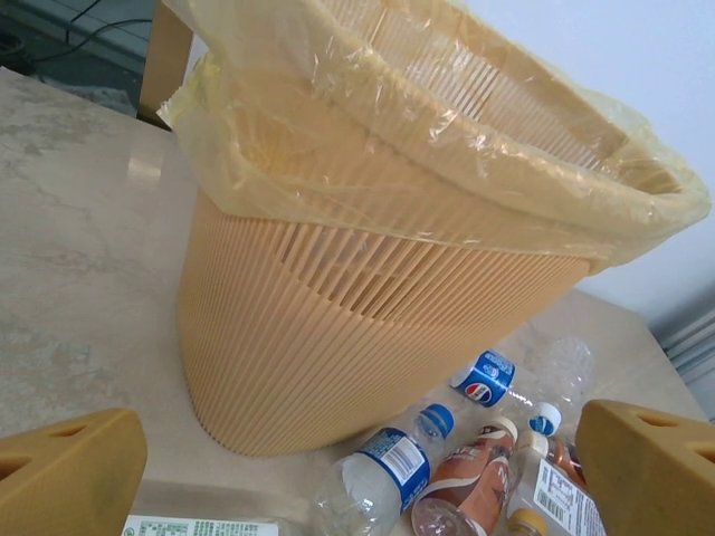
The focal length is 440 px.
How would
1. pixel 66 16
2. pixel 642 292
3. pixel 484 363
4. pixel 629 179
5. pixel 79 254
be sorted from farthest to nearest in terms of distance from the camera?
pixel 66 16 > pixel 642 292 > pixel 484 363 > pixel 79 254 > pixel 629 179

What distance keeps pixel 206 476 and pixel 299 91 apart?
0.284 meters

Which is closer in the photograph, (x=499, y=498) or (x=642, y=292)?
(x=499, y=498)

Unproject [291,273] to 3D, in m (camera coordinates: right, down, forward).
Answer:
(-0.029, 0.004, 0.203)

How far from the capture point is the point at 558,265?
20.7 cm

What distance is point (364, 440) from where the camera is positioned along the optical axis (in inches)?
14.86

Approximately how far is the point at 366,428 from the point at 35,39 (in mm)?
2386

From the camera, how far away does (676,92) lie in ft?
1.893

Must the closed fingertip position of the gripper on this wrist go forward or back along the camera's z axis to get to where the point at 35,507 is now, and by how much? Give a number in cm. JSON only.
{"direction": "back", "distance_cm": 2.8}

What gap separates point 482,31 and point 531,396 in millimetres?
362

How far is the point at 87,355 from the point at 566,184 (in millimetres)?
348

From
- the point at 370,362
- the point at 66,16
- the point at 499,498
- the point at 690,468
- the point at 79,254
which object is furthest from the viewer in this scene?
the point at 66,16

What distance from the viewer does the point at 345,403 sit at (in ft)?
0.948

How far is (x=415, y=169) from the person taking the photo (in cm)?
14.3

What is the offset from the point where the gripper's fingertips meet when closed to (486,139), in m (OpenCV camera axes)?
(0.041, -0.074, 0.043)

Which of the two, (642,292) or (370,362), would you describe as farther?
(642,292)

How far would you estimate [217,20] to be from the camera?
0.164m

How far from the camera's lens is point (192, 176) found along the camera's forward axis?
1.750 ft

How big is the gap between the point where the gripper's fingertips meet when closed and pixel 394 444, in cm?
26.9

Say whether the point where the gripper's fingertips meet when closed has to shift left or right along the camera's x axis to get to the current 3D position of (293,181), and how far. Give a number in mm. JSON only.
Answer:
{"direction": "left", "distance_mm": 24}

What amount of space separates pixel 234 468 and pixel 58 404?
0.131 meters

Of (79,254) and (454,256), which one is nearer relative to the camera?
(454,256)

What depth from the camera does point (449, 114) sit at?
0.134 meters

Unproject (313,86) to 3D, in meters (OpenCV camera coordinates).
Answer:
(-0.013, -0.059, 0.144)

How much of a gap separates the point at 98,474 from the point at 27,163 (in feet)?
1.545

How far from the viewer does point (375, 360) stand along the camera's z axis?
0.242m

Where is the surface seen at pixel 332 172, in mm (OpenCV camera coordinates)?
(-7, -33, 157)
